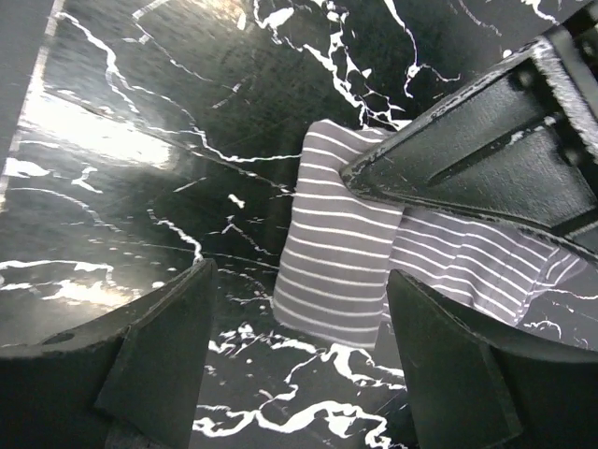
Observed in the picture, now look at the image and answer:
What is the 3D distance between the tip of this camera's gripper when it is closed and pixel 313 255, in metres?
0.013

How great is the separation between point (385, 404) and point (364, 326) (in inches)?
4.11

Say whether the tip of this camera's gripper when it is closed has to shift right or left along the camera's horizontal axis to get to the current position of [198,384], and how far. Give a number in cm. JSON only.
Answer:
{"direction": "left", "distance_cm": 3.5}

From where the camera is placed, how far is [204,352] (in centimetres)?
13.3

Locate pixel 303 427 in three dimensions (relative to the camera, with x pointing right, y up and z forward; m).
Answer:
(0.000, -0.119, 0.217)

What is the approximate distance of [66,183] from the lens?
0.497 ft

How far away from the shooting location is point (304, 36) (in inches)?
6.43

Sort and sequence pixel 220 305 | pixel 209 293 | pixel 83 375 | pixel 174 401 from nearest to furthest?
pixel 83 375 < pixel 174 401 < pixel 209 293 < pixel 220 305

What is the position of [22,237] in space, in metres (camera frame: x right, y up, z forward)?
(-0.117, -0.004, 0.152)

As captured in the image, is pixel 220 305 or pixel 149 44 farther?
pixel 220 305

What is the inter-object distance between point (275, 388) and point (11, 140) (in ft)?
0.561

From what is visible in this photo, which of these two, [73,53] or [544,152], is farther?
[73,53]

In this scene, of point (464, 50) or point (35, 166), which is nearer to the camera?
point (35, 166)

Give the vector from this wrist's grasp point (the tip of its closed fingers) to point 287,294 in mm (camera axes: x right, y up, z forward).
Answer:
(-5, -9, 12)

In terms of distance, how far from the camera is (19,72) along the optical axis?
5.47 inches

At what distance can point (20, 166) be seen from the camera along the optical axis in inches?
5.73

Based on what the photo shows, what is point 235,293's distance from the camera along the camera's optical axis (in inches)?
7.26

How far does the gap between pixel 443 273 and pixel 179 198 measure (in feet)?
0.443

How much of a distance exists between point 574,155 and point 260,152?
121 mm

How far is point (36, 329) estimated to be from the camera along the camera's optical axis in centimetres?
16.2

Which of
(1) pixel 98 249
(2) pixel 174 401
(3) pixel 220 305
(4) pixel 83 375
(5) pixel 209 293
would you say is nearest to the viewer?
(4) pixel 83 375

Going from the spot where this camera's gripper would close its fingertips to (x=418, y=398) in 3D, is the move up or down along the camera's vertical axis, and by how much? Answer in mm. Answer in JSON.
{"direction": "down", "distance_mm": 32}

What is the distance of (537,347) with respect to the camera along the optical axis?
2.72 inches

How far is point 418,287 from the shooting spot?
11.5 cm

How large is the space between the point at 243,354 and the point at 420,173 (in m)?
0.128

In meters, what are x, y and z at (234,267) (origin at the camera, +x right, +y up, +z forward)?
(-0.034, -0.019, 0.181)

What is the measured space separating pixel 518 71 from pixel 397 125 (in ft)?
0.248
